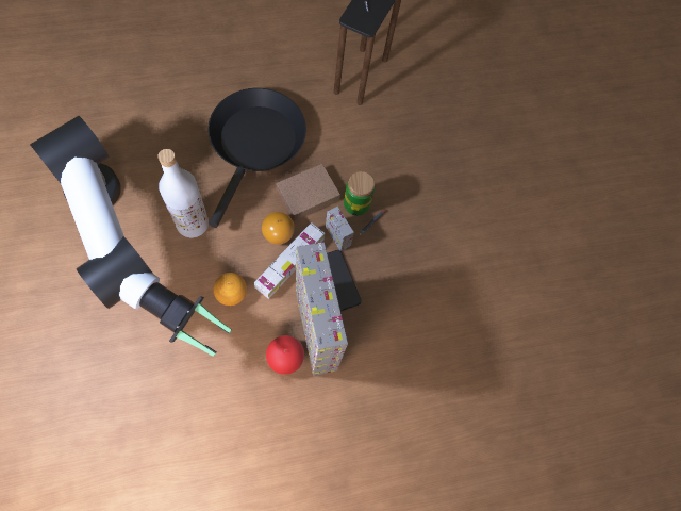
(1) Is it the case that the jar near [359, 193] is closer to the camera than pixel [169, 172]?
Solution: No.
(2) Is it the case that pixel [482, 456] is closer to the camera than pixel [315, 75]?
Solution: Yes.
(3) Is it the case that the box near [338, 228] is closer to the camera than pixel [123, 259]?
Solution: No.
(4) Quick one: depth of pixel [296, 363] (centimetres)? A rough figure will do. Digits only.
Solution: 119
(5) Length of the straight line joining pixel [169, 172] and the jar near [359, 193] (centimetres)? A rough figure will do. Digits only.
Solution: 41
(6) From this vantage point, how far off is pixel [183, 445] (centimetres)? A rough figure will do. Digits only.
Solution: 117
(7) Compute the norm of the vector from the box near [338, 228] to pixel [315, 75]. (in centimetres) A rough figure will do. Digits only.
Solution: 50
